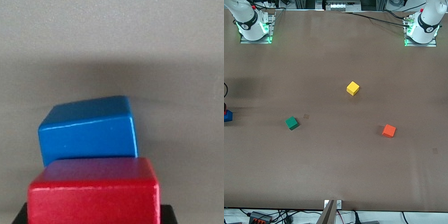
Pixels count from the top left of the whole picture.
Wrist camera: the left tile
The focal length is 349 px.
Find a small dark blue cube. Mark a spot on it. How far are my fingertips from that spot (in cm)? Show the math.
Where the fingertips would meet: at (100, 222), depth ~ 16.4 cm
Small dark blue cube: at (87, 130), depth ~ 17.8 cm
Ahead = object depth - fingertip depth = 17.8 - 16.4 = 1.4 cm
Right of the fingertips ~ -0.8 cm
Down from the fingertips ~ -4.2 cm
Total distance = sqrt(ahead**2 + right**2 + down**2) = sqrt(1.4**2 + (-0.8)**2 + (-4.2)**2) = 4.5 cm
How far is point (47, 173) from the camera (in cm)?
15.0
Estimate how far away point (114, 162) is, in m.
0.16
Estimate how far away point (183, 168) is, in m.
0.23
